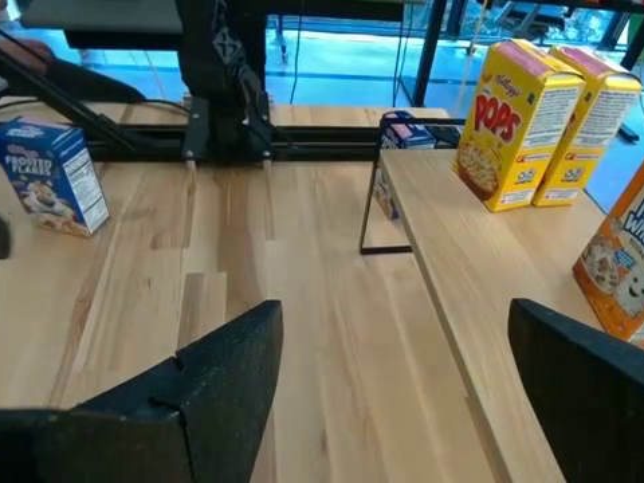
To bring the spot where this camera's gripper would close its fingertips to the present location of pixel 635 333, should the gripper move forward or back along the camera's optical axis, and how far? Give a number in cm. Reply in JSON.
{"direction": "forward", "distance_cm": 15.7}

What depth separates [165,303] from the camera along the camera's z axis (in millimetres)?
468

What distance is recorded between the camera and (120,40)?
34.74 inches

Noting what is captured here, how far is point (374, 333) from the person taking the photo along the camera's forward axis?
1.493 feet

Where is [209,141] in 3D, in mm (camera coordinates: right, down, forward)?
(-162, -147, 653)

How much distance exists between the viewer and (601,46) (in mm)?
3122

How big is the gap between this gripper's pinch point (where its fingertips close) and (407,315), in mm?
379

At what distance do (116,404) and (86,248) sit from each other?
51.4 cm

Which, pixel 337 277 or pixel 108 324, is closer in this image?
pixel 108 324

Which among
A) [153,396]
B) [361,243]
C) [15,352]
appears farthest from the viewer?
[361,243]

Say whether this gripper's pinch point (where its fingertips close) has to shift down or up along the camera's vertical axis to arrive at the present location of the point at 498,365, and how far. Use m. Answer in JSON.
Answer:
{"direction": "down", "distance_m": 0.060}

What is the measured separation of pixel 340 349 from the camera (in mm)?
438

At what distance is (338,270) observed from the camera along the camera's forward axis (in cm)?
51.8

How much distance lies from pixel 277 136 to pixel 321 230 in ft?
0.686

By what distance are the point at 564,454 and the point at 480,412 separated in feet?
0.605

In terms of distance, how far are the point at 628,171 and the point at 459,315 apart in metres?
2.765

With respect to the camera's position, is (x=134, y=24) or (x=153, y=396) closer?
(x=153, y=396)

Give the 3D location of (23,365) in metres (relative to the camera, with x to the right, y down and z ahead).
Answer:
(-0.265, 0.111, 0.409)

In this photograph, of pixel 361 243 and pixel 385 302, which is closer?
pixel 385 302

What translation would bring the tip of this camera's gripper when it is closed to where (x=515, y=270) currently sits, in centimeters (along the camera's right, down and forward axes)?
(13.1, 0.4, 21.8)

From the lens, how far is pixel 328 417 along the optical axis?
387mm

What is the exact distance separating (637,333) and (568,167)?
153 mm

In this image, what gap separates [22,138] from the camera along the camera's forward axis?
45.2cm

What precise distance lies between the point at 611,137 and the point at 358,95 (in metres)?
2.512

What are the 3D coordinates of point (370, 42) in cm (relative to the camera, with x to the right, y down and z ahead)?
(39.5, -158.4, 342.0)

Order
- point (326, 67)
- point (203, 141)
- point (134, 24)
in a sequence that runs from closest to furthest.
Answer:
point (203, 141) < point (134, 24) < point (326, 67)

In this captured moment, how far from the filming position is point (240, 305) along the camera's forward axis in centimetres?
47.2
